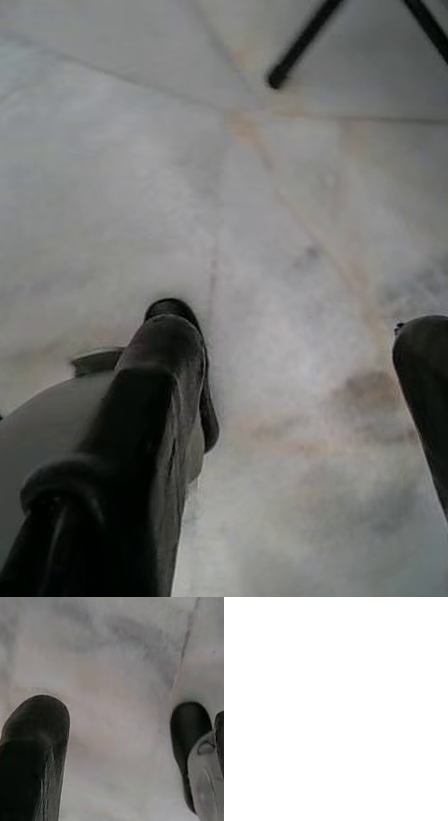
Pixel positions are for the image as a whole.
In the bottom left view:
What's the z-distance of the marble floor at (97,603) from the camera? Depth: 61.5 cm.
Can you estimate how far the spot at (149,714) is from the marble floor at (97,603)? Looks like 20.9 cm.
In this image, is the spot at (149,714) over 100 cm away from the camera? nope
